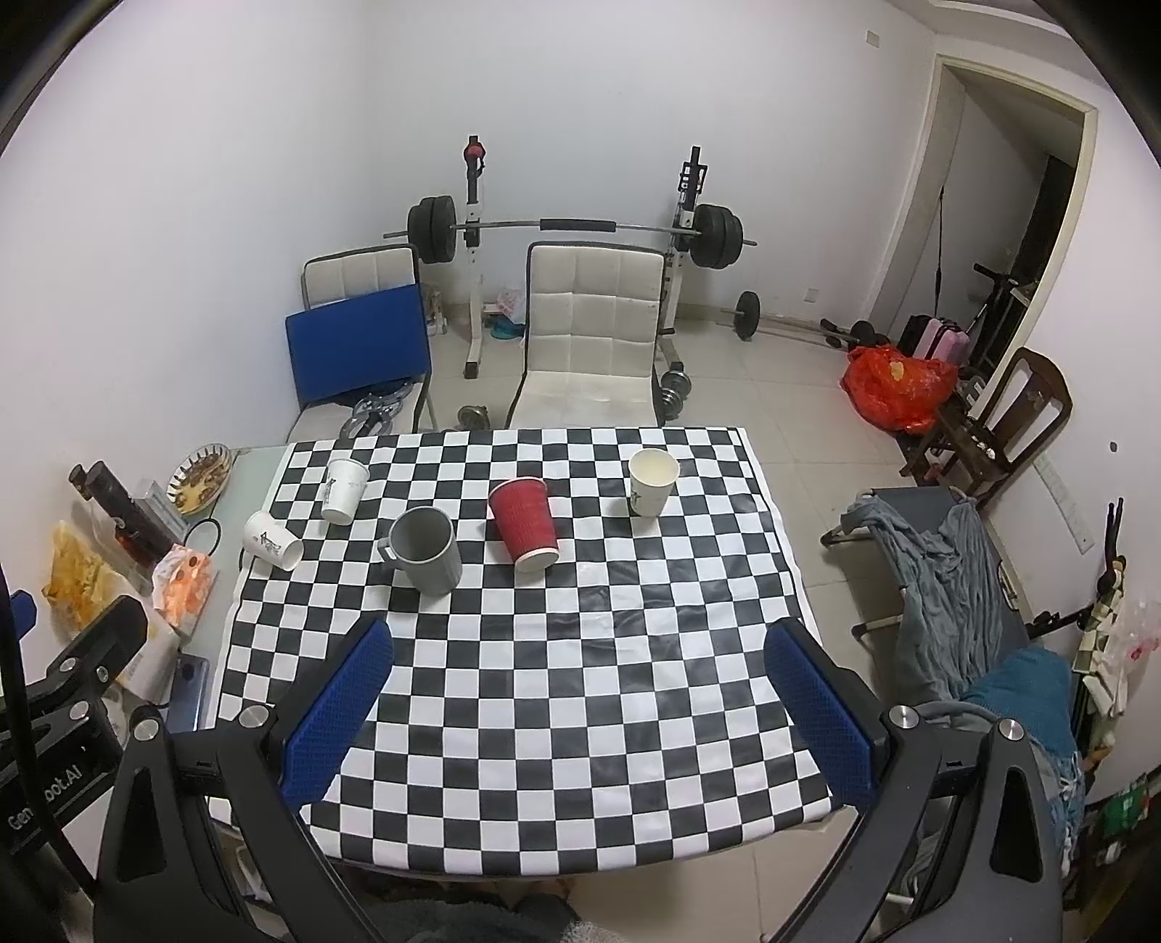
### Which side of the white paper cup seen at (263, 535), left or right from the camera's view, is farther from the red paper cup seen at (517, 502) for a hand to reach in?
left

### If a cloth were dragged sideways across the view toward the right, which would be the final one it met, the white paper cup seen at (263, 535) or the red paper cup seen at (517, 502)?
the red paper cup

